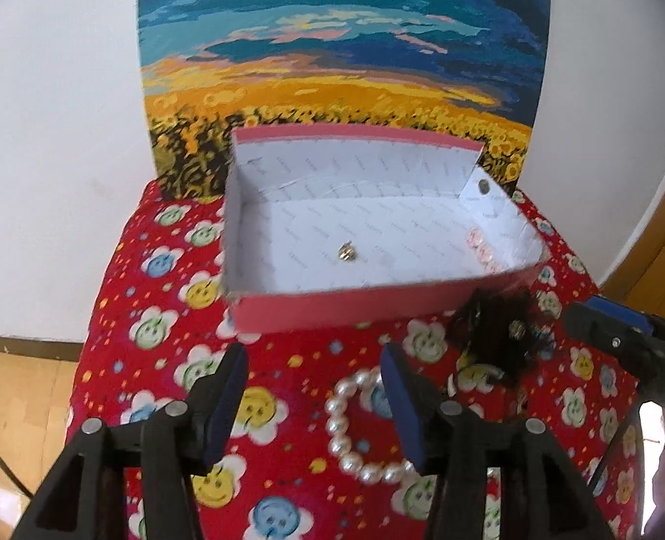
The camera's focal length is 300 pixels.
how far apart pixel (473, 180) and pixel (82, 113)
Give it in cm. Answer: 50.8cm
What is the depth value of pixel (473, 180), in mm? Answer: 329mm
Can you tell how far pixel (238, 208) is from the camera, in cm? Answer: 28.2cm
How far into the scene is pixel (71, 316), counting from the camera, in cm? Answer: 48.8cm
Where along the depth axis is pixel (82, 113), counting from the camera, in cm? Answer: 24.2cm
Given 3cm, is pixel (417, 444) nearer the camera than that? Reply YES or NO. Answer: NO
